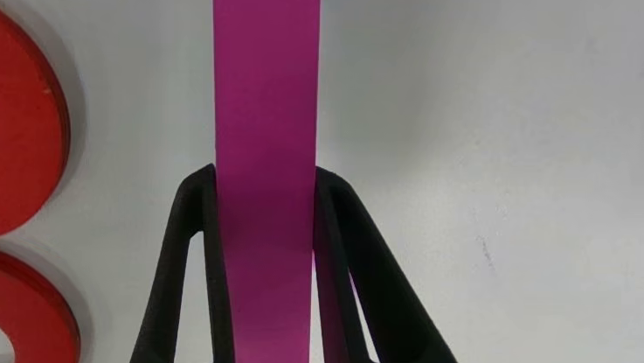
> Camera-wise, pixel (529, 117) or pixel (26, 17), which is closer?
pixel (26, 17)
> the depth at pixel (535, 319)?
7.7 inches
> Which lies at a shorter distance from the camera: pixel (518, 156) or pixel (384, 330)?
pixel (384, 330)
